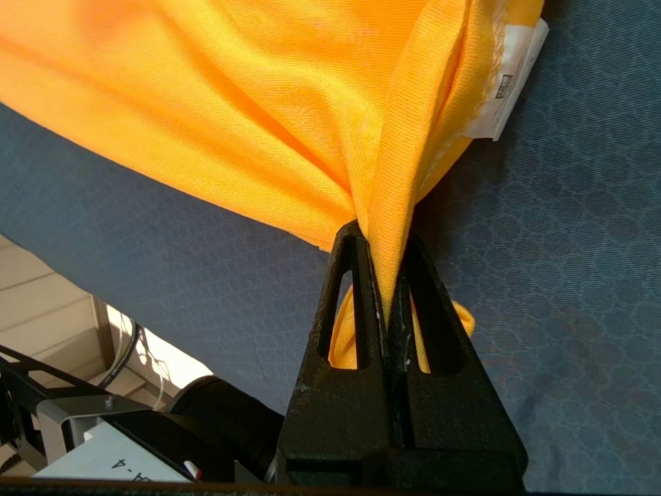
What distance is the white tag at (507,76) from the camera at?

approx. 9.9 cm

What's the distance between the white tag at (507,76) and point (286,326)?

approx. 13.7 cm

Estimate the distance between the camera and point (525,265).

approx. 12.0 cm

So how far away from us is point (487,416) in this picture?

approx. 7.7 cm

Check whether point (286,326) lies at a greater depth than point (262,52).

yes

Let me know the depth of point (654,472).

approx. 11.7 cm

